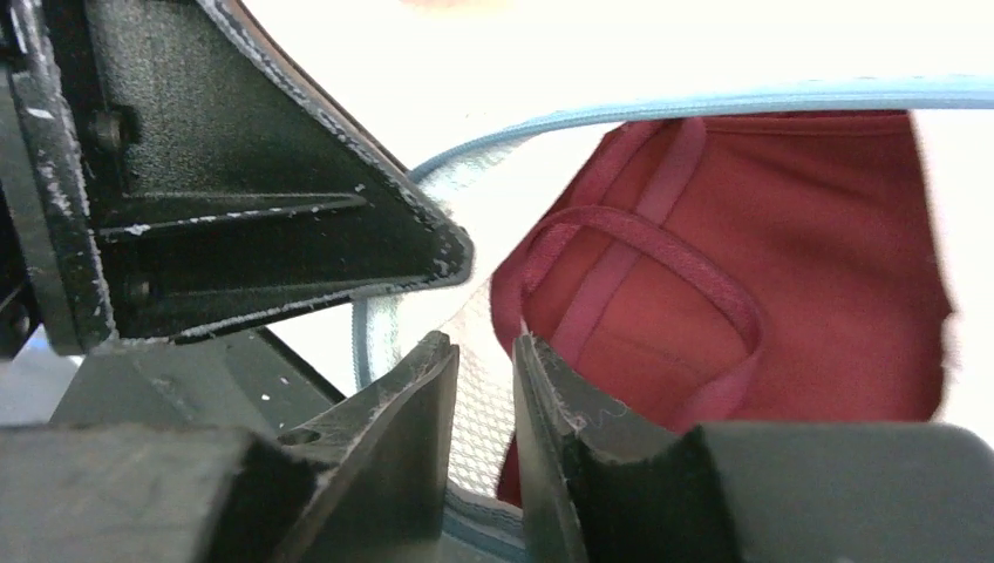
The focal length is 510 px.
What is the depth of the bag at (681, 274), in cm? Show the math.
Actual size ≈ 16.7 cm
Edge pixels: (491, 284), (935, 262)
Size in pixels = sqrt((935 - 491)^2 + (284 - 262)^2) = 445 px
Depth = focal length * actual size / size in pixels = 510 * 16.7 / 445 = 19.1 cm
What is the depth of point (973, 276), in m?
0.18
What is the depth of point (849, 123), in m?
0.19
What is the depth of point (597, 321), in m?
0.20
